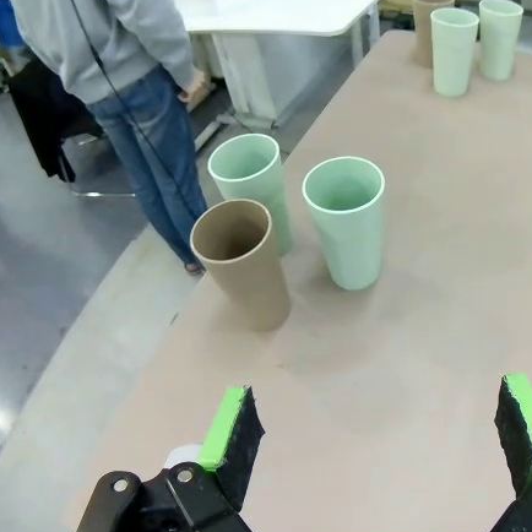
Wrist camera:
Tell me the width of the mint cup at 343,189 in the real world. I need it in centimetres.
approx. 7.5 cm

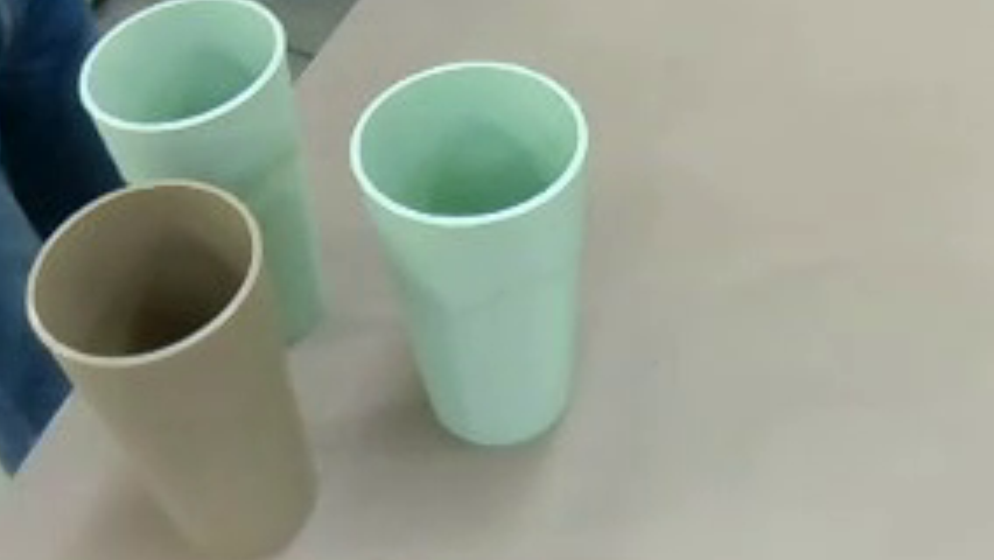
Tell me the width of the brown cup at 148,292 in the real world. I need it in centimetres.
approx. 7.4 cm

